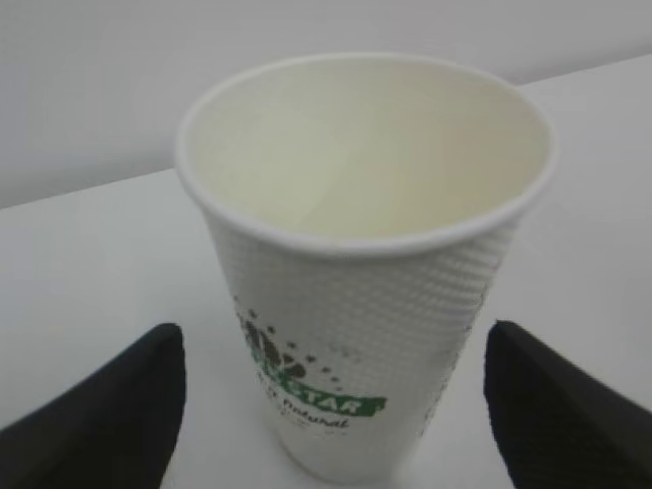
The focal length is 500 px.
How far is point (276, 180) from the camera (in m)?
0.157
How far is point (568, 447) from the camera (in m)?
0.078
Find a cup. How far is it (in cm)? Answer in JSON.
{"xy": [357, 313], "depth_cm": 9.6}
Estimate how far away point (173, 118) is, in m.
0.318
